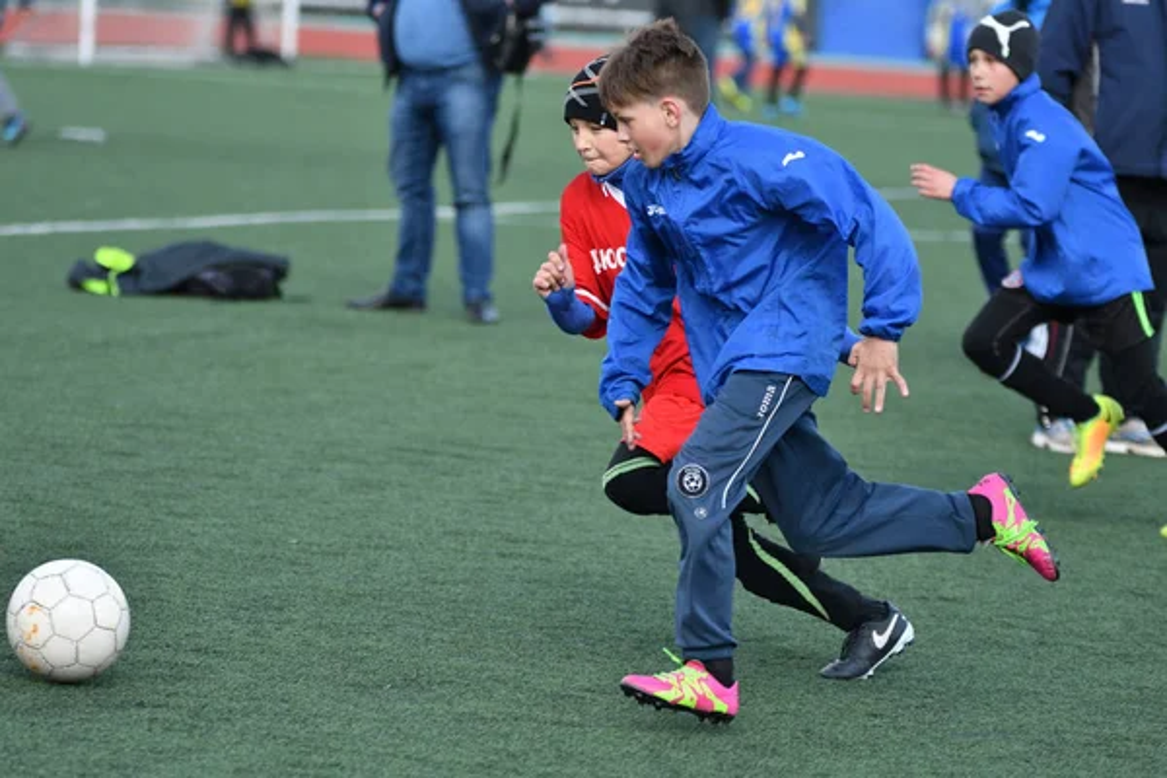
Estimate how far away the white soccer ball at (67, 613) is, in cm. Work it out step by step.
Endpoints: (5, 620), (130, 620)
Physical size ≈ 27.3 cm
Size in the image = 130 - 5 = 125 px
Focal length ≈ 3780 px
Depth = focal length * physical size / size in the image = 3780 * 27.3 / 125 = 825.6 cm
